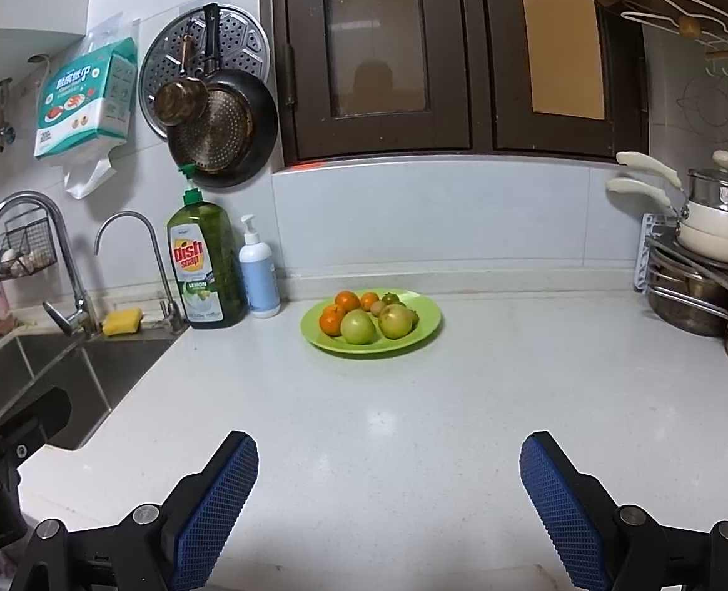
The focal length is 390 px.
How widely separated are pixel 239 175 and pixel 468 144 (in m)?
0.431

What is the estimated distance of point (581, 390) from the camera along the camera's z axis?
16.13 inches

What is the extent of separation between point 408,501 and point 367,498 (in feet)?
0.122

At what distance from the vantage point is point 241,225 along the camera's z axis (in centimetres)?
71.9

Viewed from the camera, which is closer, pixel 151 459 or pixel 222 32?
pixel 151 459

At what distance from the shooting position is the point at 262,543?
10.53 inches

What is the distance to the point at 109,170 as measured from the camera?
621 millimetres

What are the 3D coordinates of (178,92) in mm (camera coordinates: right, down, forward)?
(-312, -344, 527)

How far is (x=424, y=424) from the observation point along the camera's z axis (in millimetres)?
393

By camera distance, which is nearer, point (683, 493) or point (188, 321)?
point (683, 493)

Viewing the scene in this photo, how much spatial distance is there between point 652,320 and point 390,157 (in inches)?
22.24

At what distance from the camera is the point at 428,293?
718 mm

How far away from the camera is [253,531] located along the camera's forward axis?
27.9 cm

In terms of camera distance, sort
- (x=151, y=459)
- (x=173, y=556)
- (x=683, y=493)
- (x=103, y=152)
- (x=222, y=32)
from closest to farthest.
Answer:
(x=173, y=556)
(x=683, y=493)
(x=151, y=459)
(x=222, y=32)
(x=103, y=152)

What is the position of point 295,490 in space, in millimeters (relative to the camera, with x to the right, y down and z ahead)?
(-67, 181, 324)

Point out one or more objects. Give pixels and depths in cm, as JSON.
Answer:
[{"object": "pot rack", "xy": [715, 285], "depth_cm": 42.9}]

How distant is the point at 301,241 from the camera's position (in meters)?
0.721

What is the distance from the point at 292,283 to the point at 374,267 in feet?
0.536
